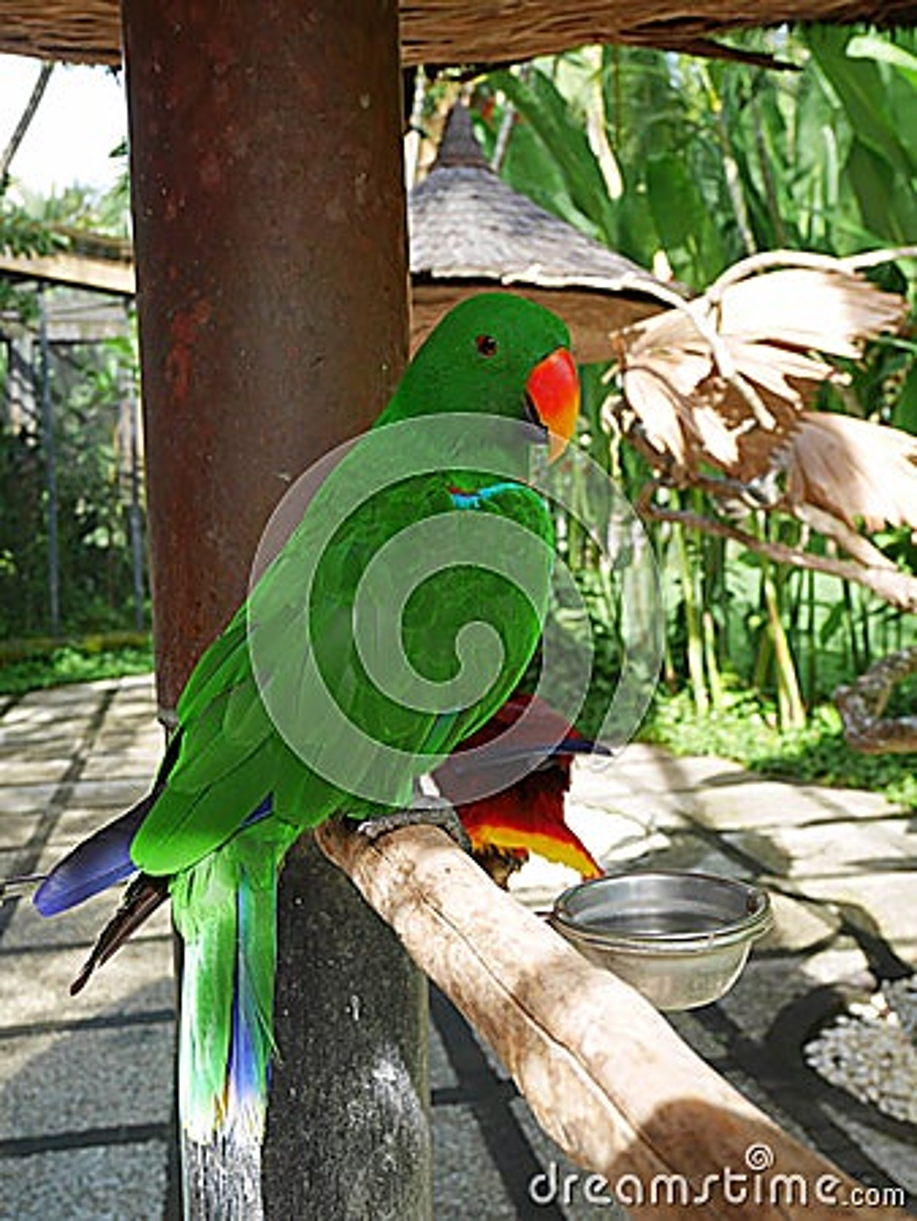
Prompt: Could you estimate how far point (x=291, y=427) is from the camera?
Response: about 104.9 cm

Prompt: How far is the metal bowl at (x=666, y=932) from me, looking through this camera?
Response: about 107.7 cm

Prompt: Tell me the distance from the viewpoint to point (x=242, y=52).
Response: about 101.9 cm

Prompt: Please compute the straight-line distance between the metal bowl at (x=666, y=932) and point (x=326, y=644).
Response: about 23.9 cm

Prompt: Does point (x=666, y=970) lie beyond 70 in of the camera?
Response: no

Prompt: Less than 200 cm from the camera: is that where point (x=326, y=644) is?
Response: yes

